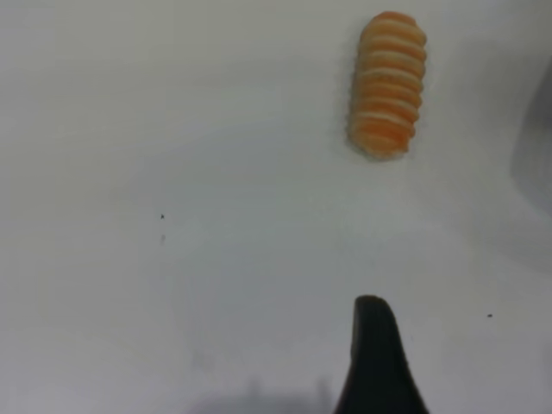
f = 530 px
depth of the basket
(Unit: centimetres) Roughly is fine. Basket not found
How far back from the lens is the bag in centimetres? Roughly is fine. No bag in this image
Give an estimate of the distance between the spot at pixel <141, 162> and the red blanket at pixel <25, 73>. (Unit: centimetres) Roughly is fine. No red blanket in view
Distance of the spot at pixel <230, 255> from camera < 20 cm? No
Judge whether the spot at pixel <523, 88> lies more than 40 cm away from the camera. Yes
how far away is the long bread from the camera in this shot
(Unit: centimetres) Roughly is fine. ~48 cm
